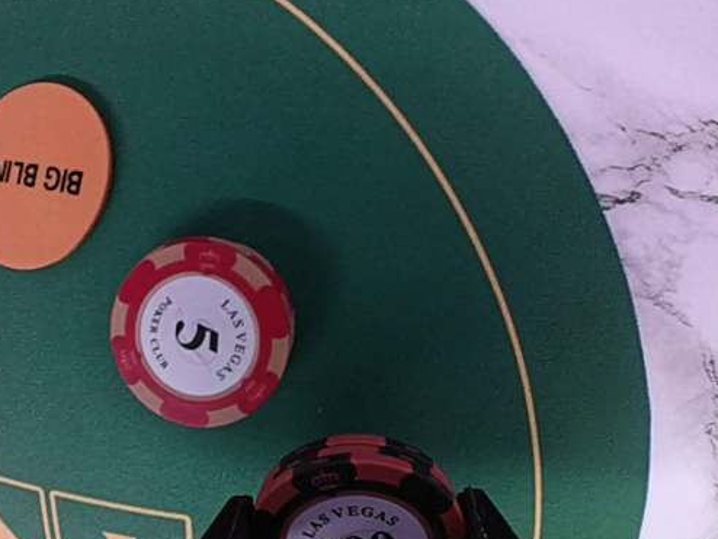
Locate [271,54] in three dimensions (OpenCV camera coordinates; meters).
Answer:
(-0.021, -0.053, 0.114)

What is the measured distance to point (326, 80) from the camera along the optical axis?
0.376ft

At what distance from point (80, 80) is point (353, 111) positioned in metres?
0.073

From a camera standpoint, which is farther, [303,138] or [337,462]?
[303,138]

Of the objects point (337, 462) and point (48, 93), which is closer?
point (337, 462)

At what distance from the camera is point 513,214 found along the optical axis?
118 mm

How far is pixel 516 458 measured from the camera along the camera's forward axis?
0.119 metres

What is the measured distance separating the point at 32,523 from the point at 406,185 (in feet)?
0.468

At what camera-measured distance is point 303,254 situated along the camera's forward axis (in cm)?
11.5

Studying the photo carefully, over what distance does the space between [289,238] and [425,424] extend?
0.055 m

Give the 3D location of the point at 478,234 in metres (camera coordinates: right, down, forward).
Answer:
(0.029, -0.008, 0.117)

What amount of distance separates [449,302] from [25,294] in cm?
10.9

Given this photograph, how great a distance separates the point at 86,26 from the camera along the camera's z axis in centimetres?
11.0

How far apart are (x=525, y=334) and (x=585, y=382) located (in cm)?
2.3

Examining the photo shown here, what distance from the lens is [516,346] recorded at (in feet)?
0.389

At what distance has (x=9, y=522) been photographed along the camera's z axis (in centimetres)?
11.2

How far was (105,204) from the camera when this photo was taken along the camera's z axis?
0.112 m

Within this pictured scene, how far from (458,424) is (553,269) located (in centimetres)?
4.5

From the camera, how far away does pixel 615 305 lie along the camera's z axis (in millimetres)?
120

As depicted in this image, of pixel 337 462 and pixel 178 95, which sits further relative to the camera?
pixel 178 95

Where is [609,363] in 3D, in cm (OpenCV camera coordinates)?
(6.7, 2.5, 12.0)
